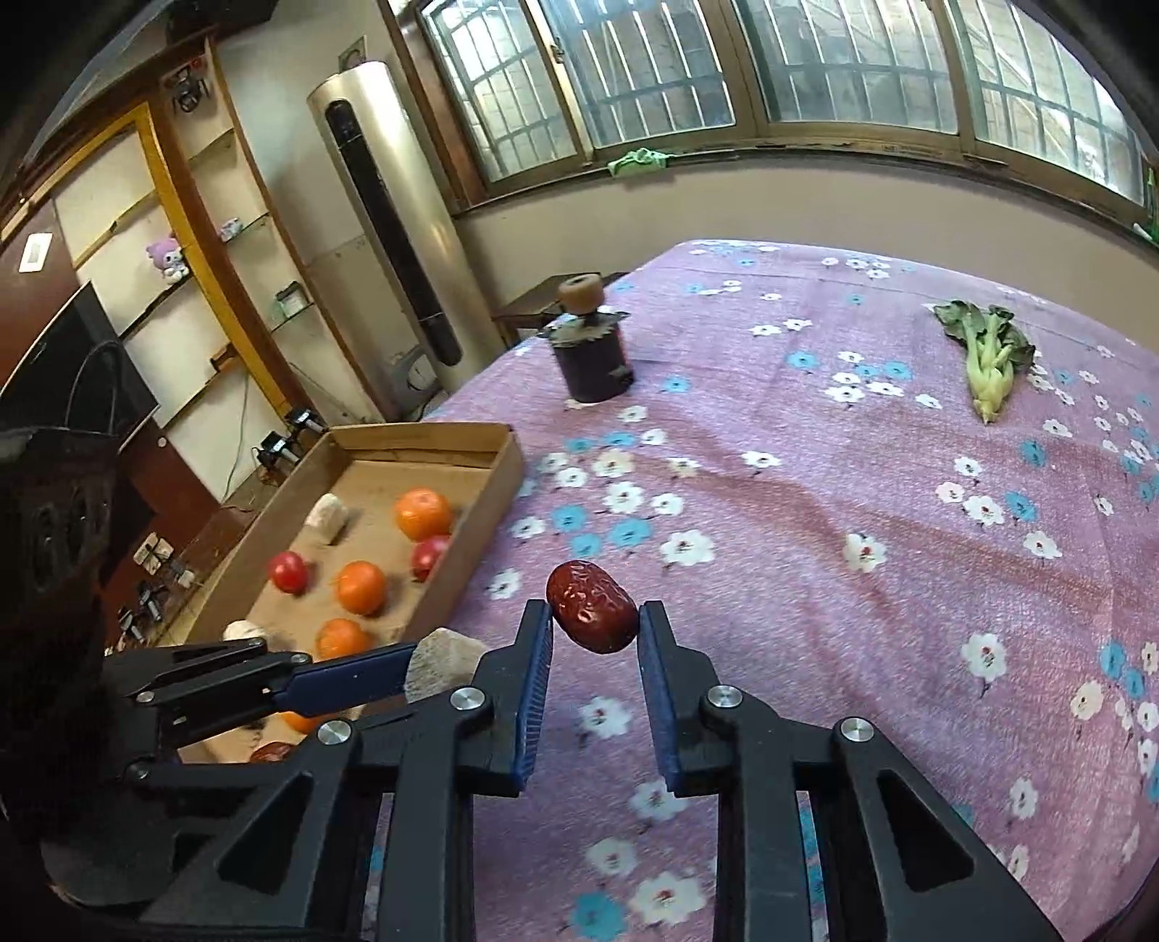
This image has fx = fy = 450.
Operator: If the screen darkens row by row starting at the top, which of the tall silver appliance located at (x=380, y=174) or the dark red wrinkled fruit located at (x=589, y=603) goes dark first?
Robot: The tall silver appliance
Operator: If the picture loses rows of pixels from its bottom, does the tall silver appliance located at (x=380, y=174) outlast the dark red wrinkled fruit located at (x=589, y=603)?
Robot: Yes
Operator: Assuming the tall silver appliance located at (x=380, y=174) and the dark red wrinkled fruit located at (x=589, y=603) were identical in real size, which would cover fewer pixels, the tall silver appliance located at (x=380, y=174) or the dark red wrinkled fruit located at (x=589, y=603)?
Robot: The tall silver appliance
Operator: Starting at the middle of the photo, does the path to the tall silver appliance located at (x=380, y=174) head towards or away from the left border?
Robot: Towards
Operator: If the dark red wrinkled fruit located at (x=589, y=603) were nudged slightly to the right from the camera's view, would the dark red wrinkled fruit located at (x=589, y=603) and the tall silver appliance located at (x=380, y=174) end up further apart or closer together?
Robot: Further apart
